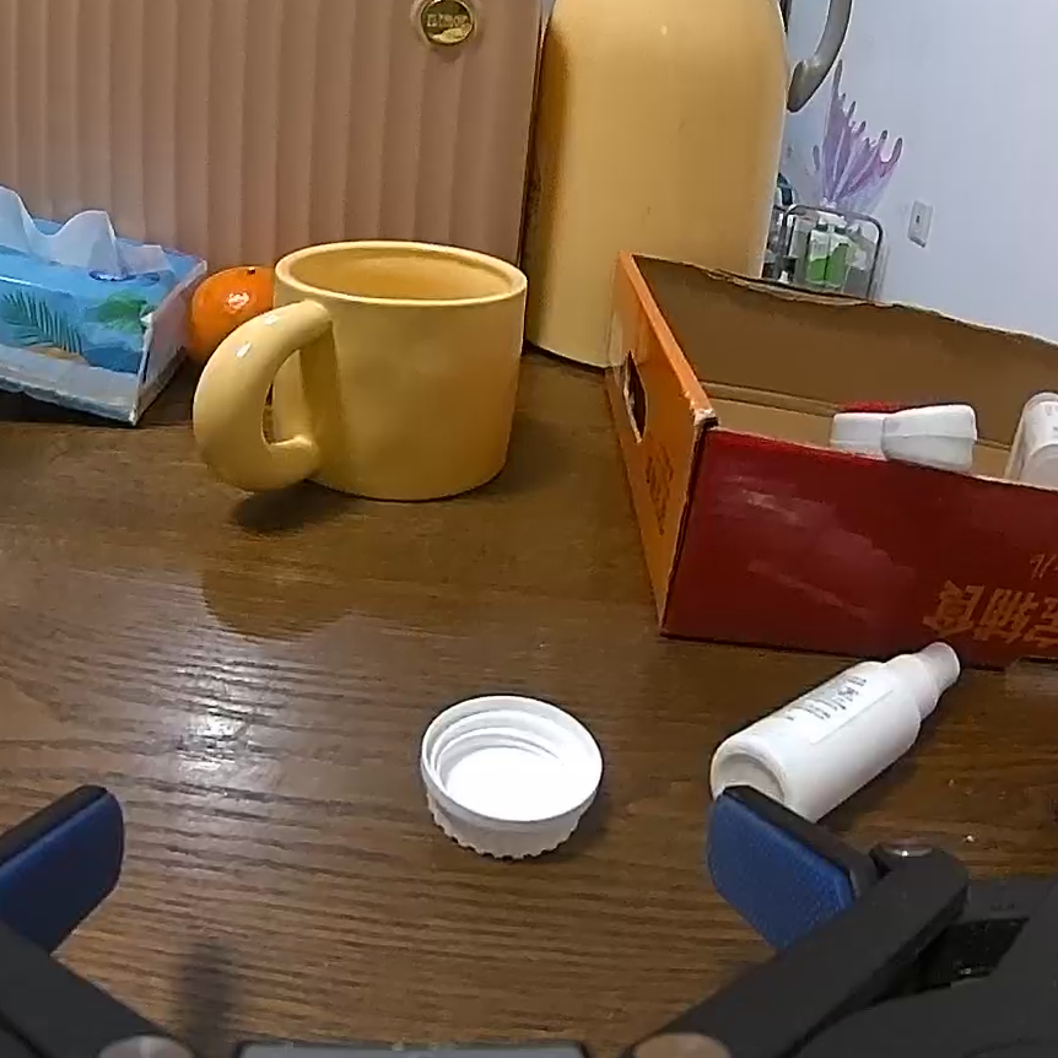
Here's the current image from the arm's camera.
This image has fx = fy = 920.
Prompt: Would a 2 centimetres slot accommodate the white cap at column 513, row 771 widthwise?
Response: No

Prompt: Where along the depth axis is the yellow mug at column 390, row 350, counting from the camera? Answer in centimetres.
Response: 30.8 centimetres

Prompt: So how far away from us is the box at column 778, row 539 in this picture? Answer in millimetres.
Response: 252 millimetres

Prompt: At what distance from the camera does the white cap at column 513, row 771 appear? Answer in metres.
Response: 0.208 metres

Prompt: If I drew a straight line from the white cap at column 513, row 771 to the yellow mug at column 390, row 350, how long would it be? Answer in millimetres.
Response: 160 millimetres

